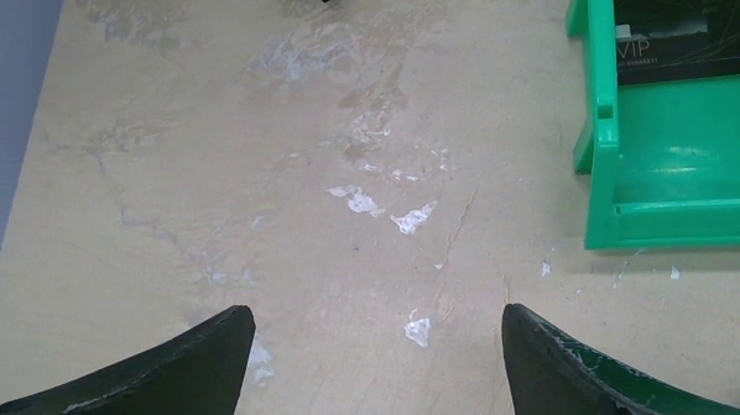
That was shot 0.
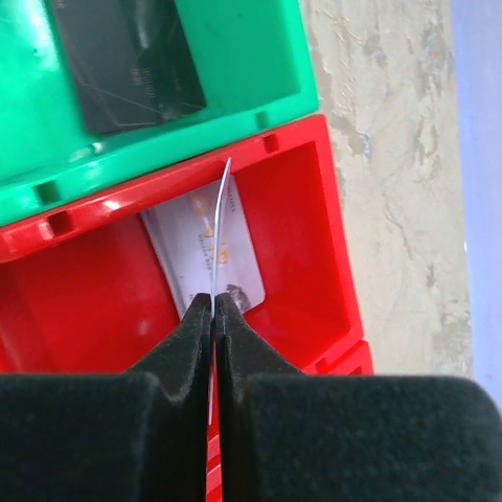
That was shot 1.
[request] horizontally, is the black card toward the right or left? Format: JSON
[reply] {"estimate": "left"}
